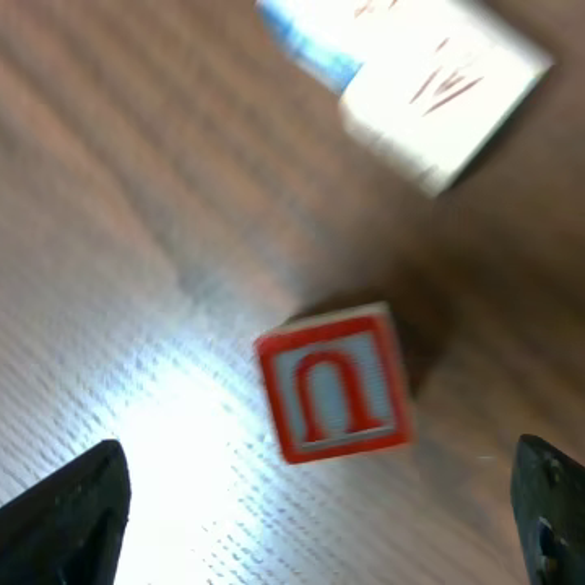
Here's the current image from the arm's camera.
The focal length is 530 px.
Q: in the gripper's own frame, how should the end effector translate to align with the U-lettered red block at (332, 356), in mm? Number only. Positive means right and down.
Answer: [+5, -11]
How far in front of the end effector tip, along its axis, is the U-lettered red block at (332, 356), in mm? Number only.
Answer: 26
